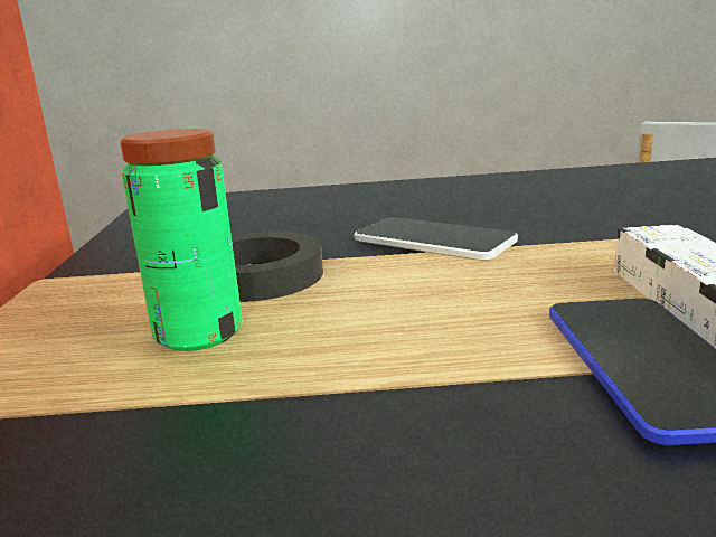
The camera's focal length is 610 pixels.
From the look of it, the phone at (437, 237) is 573 mm from the camera.
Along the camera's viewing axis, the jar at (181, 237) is 364 mm out.
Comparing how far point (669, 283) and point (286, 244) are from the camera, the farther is point (286, 244).
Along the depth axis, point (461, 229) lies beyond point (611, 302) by 184 mm.
